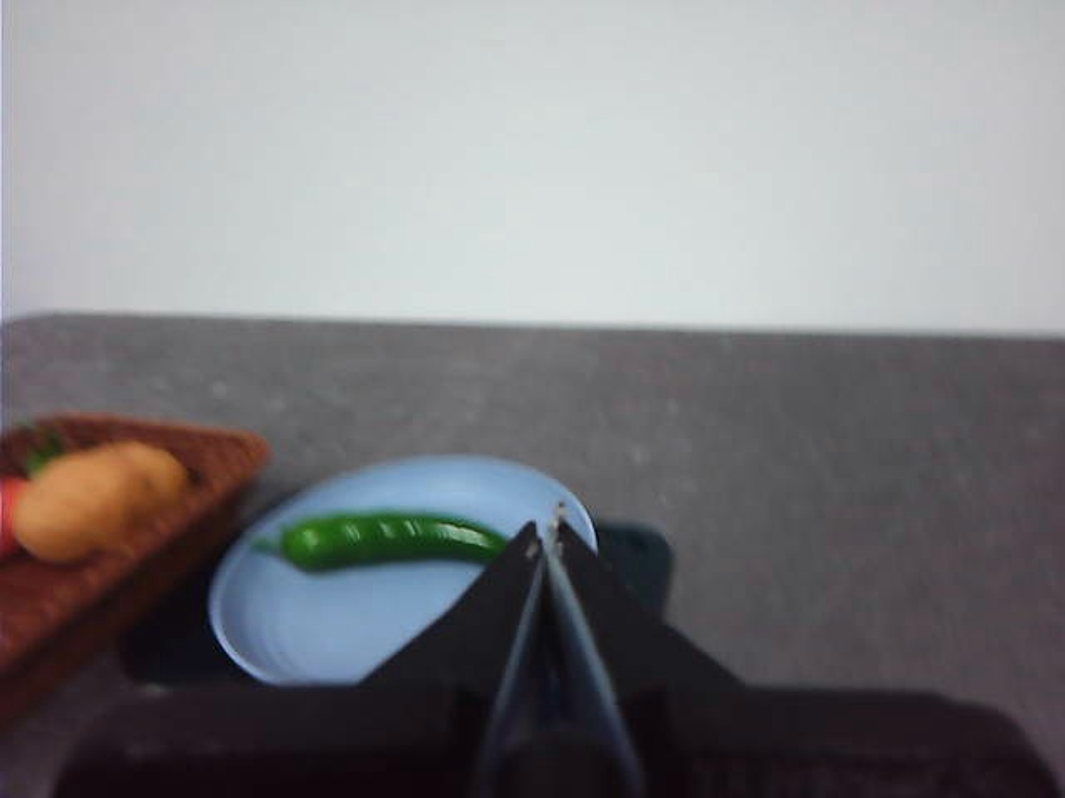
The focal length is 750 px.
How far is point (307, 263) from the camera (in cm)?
82.8
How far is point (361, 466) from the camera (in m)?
0.552
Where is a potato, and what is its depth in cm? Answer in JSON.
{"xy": [92, 496], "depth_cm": 41.8}
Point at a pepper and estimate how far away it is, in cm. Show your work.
Location: (391, 539)
Edge pixels: (278, 545), (497, 534)
Apparent size = sqrt((497 - 278)^2 + (545 - 534)^2) = 219 px
Physical size: about 12.2 cm
Distance from the camera = focal length * physical size / apparent size = 750 * 12.2 / 219 = 41.8 cm
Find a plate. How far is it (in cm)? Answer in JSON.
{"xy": [335, 624], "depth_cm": 39.1}
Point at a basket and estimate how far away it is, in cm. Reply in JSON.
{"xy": [117, 567], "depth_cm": 35.8}
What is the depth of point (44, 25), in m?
0.773
